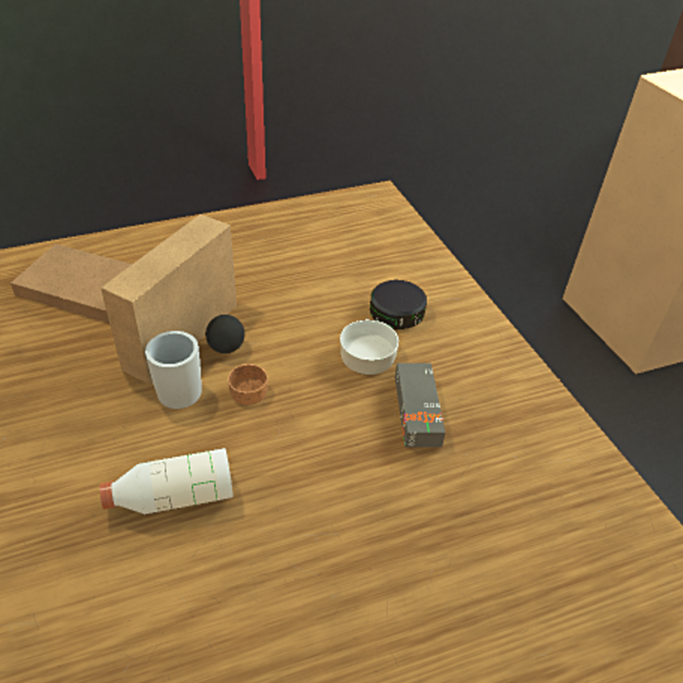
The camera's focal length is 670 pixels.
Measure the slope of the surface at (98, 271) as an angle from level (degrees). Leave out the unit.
0
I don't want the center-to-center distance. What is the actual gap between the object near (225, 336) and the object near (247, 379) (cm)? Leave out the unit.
4
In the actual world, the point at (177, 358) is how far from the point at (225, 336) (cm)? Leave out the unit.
7
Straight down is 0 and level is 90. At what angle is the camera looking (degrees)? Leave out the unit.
47
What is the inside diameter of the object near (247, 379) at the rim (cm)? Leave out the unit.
5
